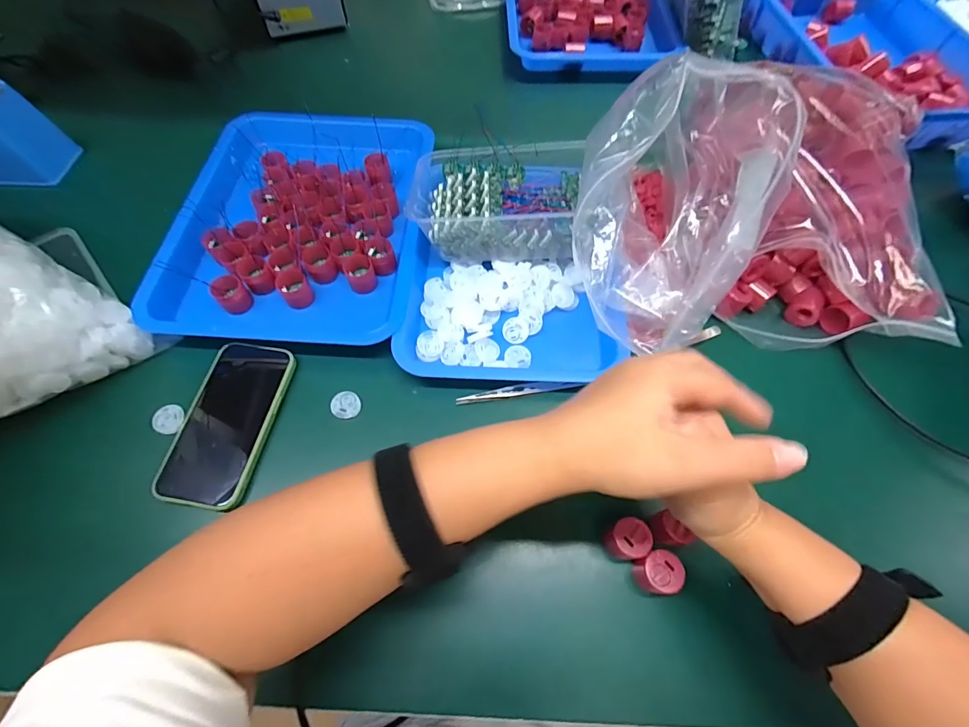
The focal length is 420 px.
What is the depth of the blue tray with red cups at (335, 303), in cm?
46.3
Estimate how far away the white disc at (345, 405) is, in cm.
39.0
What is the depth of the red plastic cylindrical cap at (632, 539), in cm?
33.2
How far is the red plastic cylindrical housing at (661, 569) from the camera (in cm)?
32.3
